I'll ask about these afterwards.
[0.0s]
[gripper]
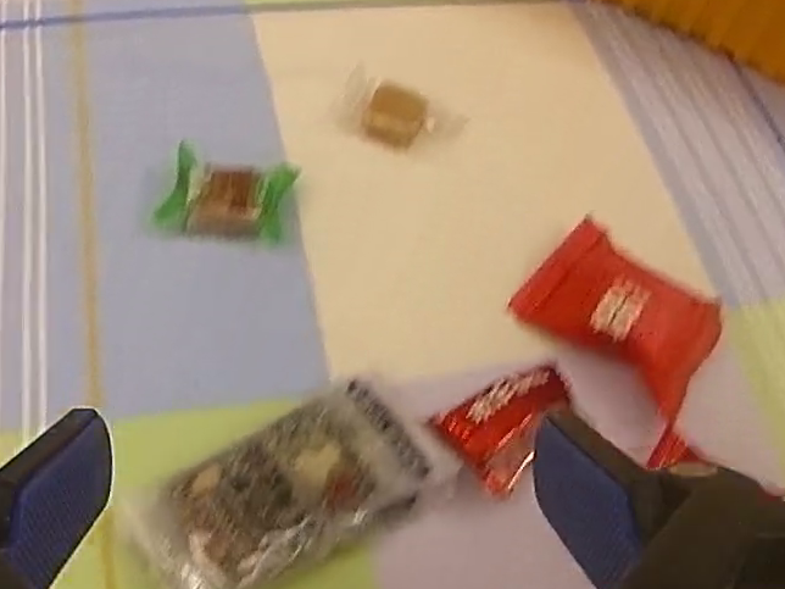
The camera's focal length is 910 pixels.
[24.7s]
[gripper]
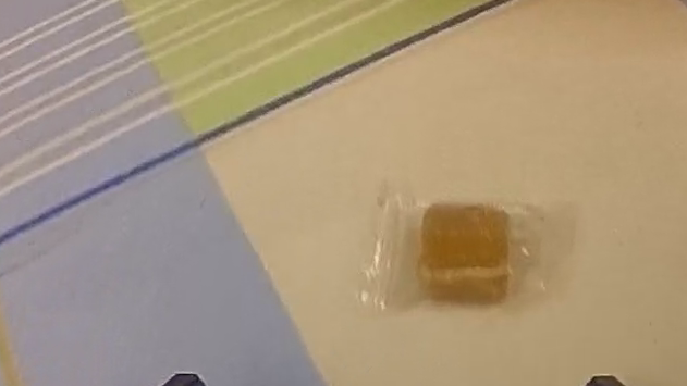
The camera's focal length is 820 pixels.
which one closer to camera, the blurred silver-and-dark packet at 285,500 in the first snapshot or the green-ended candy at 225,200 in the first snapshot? blurred silver-and-dark packet
